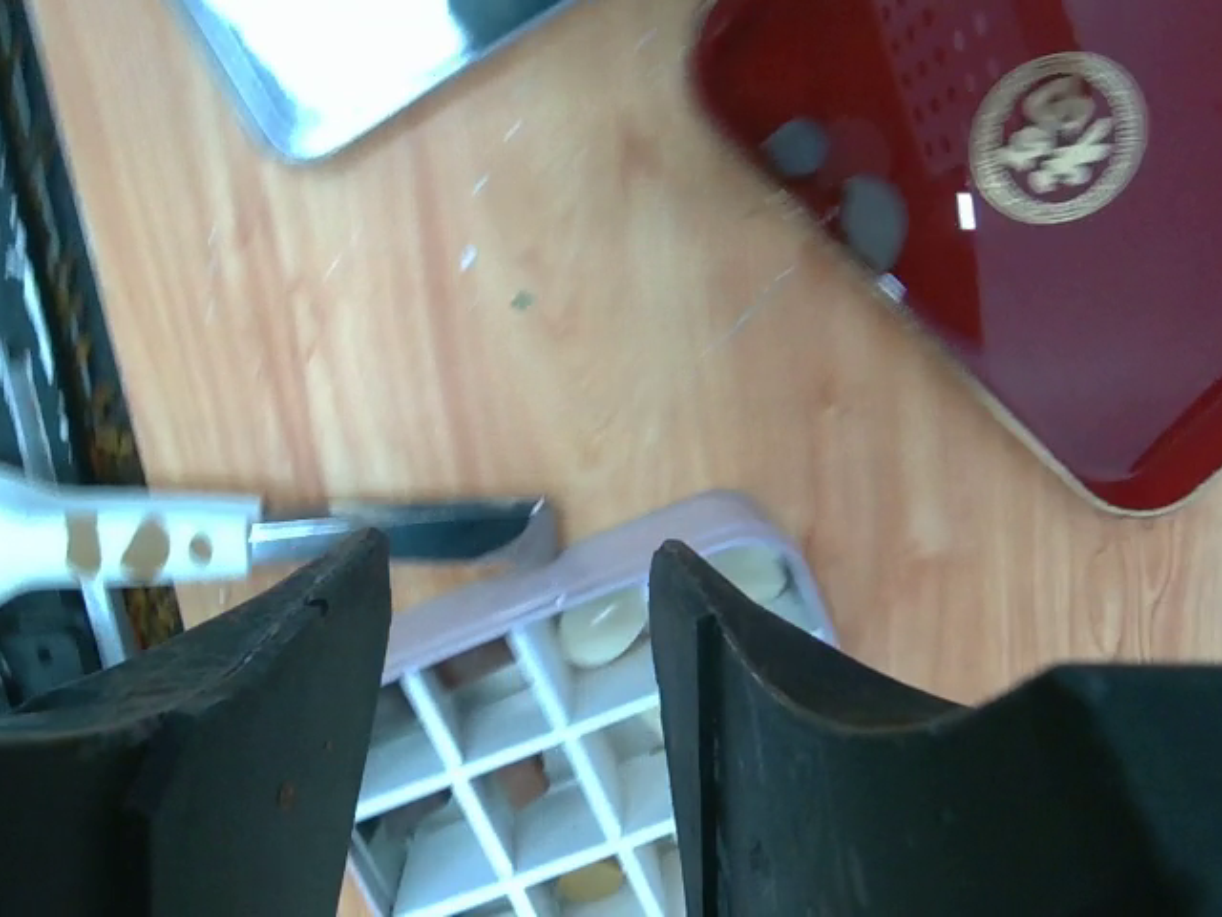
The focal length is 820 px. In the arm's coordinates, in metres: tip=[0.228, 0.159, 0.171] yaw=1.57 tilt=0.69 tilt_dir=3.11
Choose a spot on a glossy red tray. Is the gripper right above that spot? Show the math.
Glossy red tray: pixel (1116, 142)
Going straight down, the gripper lands at: (525, 422)
Gap right in the image ≈ 0.204 m
Gap up in the image ≈ 0.097 m
Image right, in the arm's axes = (cos(yaw), sin(yaw)) = (cos(1.57), sin(1.57)) = (0.001, 1.000)
Image up, in the arm's axes = (-sin(yaw), cos(yaw)) = (-1.000, 0.001)
Move = gap right × image right + gap up × image up = 0.204 × (0.001, 1.000) + 0.097 × (-1.000, 0.001) = (-0.097, 0.204) m
Goal = tip + move = (0.228, 0.159) + (-0.097, 0.204) = (0.131, 0.363) m
Distance to move = √((-0.097)² + 0.204²) = 0.226 m
Lined up (within 0.02 m)? 0.226 ≥ 0.02, so no
